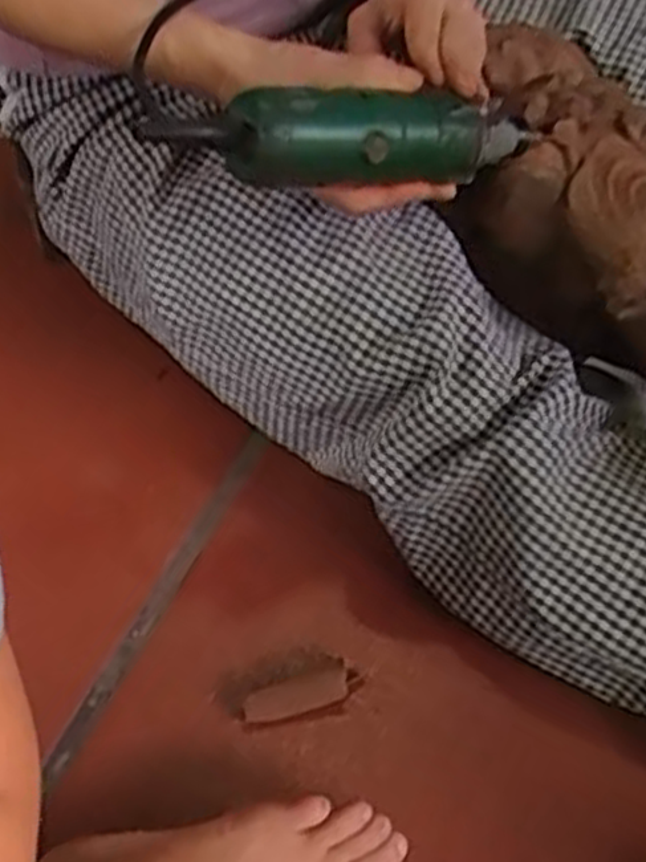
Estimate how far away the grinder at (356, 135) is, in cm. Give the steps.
Edge pixels: (139, 135), (527, 135)
Real size ≈ 21.1 cm
Apparent size = 527 − 139 = 388 px
Focal length ≈ 940 px
Distance = focal length × real size ÷ apparent size = 940 × 21.1 ÷ 388 = 51.1 cm
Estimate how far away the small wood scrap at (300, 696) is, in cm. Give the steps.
Edge pixels: (240, 717), (358, 673)
Real size ≈ 7.9 cm
Apparent size = √((358 − 240)² + (717 − 673)²) = 126 px
Distance = focal length × real size ÷ apparent size = 940 × 7.9 ÷ 126 = 58.9 cm
